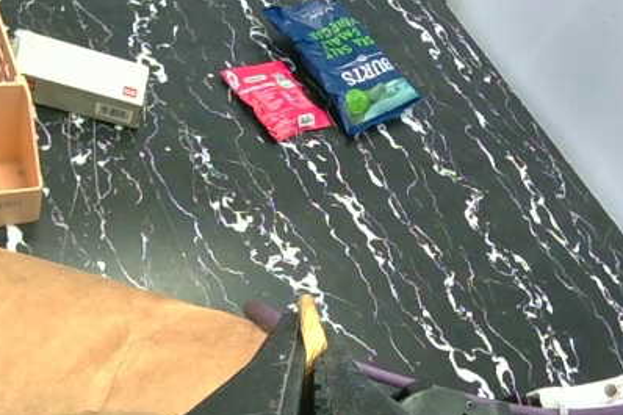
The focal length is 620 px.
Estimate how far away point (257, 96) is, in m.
0.66
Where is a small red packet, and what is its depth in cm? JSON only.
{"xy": [270, 88], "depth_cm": 67.9}
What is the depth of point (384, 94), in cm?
72.3
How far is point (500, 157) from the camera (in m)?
0.80
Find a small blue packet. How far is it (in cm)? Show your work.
Location: (370, 93)
Edges: (306, 3), (387, 120)
Apparent size = sqrt((387 - 306)^2 + (120 - 3)^2) = 142 px
True size: about 17.5 cm
Depth = focal length * true size / apparent size = 620 * 17.5 / 142 = 76.4 cm
